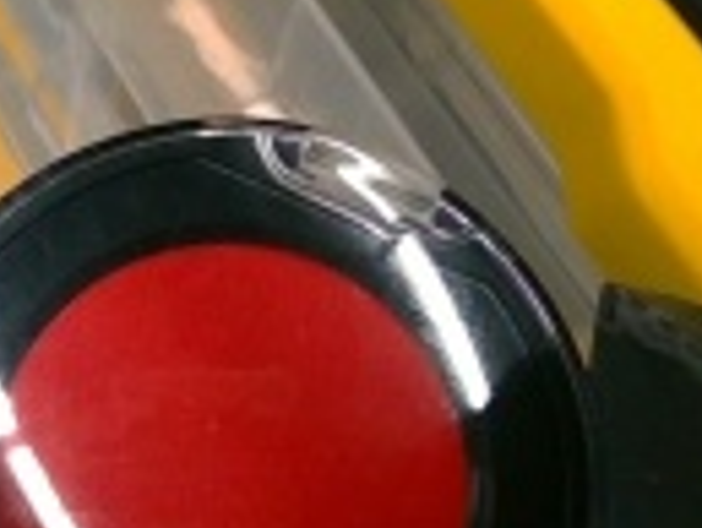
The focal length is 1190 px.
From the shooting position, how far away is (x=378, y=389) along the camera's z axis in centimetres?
8.6

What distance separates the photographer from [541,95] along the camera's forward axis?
15.3 cm

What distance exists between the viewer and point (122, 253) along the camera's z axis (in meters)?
0.083

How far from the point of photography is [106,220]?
83 mm

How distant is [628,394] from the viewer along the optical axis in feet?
0.310

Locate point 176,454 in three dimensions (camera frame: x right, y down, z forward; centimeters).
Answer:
(-1.2, 1.3, 8.2)

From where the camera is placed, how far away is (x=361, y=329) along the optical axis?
0.086 metres

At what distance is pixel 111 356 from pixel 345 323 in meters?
0.017

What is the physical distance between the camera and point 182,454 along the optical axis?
8.2cm

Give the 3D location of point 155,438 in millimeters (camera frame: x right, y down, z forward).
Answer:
(-14, 12, 81)

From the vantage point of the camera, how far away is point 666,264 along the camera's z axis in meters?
0.144

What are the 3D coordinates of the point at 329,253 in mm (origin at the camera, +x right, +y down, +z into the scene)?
(-2, -1, 85)

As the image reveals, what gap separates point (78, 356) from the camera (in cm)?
8.1
